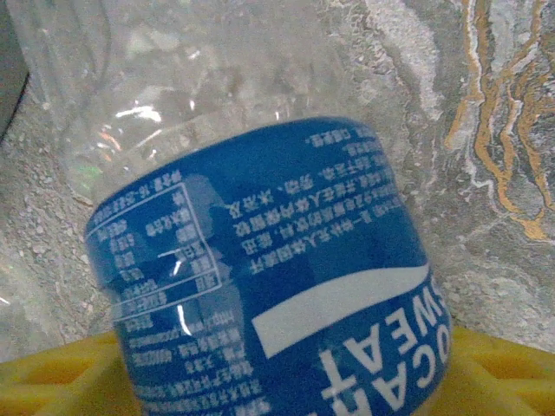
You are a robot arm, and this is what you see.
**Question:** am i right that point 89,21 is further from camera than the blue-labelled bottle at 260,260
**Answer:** yes

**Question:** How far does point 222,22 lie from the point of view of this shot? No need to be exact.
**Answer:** 4 inches

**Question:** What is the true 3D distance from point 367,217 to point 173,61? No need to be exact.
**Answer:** 4 inches

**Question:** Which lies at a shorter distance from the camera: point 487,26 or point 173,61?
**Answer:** point 487,26

